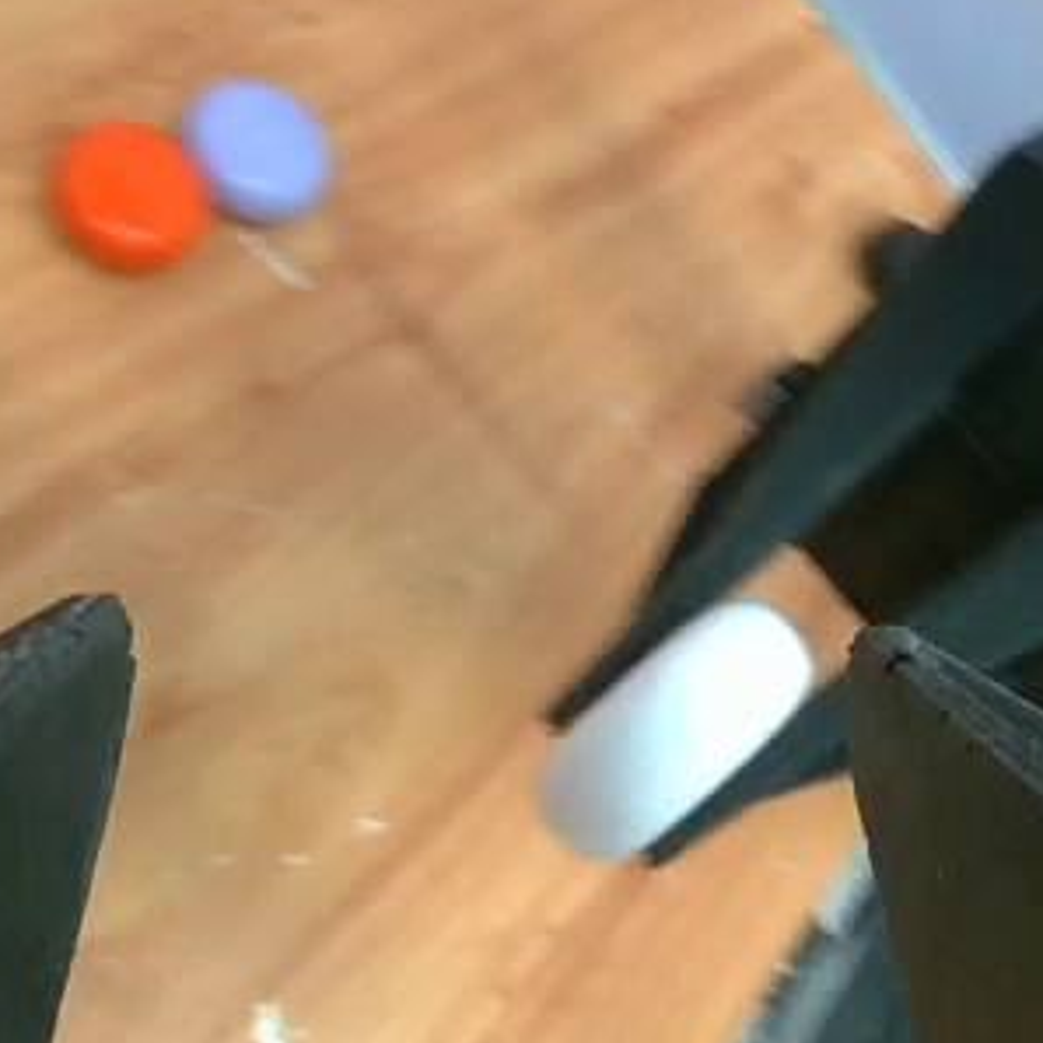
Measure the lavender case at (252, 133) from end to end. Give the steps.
True size ≈ 4.9 cm
Edges: (225, 82), (296, 215)
Size in the image = sqrt((296 - 225)^2 + (215 - 82)^2) = 151 px
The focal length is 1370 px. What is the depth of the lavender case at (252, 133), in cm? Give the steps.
Distance = focal length * true size / size in the image = 1370 * 4.9 / 151 = 44.5 cm
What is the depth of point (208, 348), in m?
0.43
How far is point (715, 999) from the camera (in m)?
0.44
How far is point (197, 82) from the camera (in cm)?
46.7
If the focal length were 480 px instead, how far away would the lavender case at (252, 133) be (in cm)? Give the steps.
Distance = focal length * true size / size in the image = 480 * 4.9 / 151 = 15.6 cm
